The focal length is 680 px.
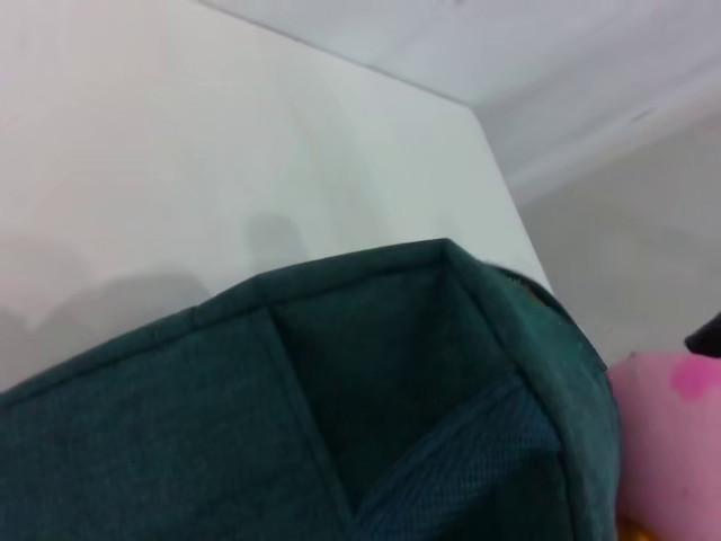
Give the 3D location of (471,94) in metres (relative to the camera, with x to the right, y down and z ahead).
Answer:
(0.140, -0.213, 0.816)

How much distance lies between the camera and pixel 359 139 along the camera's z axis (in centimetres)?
59.2

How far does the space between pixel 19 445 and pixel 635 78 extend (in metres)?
0.98

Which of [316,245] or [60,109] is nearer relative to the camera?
[60,109]

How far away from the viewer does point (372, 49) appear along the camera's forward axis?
620 millimetres

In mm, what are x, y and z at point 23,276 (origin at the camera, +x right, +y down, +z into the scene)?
(-140, 1, 293)

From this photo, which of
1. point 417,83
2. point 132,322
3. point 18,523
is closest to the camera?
point 18,523

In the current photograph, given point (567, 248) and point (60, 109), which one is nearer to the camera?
point (60, 109)

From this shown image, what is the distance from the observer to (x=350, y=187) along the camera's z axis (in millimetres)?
548

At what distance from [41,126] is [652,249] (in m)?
1.51

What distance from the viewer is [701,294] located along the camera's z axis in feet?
5.14

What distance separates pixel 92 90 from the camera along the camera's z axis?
0.37 m

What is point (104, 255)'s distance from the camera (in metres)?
0.33

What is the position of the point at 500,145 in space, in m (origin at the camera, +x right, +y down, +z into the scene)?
(0.231, -0.202, 1.081)

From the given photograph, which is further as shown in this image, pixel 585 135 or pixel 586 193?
pixel 586 193

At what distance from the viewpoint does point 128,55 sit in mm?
398

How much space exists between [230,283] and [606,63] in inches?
27.42

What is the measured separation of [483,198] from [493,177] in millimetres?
67

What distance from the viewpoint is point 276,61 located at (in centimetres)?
52.7

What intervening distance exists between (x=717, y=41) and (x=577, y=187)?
65.4cm

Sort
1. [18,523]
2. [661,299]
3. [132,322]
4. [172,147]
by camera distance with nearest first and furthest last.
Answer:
[18,523]
[132,322]
[172,147]
[661,299]

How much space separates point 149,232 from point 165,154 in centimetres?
5.6

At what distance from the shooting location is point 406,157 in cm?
65.2
